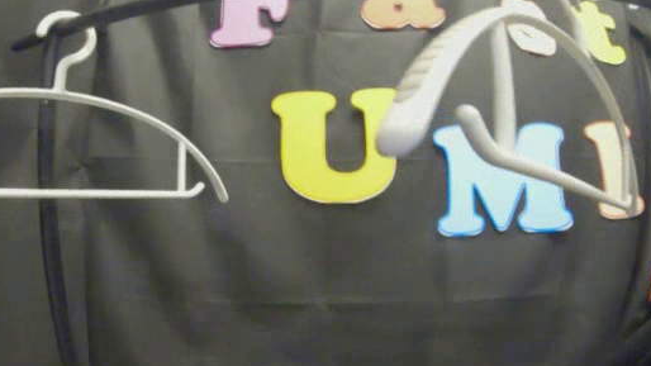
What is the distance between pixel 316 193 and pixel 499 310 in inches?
22.16

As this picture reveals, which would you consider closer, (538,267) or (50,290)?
(50,290)

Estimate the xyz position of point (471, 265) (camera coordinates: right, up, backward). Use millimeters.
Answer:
(356, -217, -911)

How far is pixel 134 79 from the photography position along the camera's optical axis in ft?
3.190

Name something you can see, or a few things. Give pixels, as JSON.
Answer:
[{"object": "bare white hanger", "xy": [517, 101]}]

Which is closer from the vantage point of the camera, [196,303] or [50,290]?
[50,290]

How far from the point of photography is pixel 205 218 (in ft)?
3.028

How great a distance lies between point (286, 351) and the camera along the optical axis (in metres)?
0.872

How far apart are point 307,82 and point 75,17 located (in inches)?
28.76

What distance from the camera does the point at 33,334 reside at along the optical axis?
678 mm

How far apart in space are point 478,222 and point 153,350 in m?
0.872

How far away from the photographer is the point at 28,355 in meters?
0.648

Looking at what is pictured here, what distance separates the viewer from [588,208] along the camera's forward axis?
92.1 centimetres

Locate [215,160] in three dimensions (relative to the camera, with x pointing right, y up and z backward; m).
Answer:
(-0.263, 0.064, -0.953)

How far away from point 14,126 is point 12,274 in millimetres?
379

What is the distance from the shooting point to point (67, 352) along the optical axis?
12.80 inches

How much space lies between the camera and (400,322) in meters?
0.889
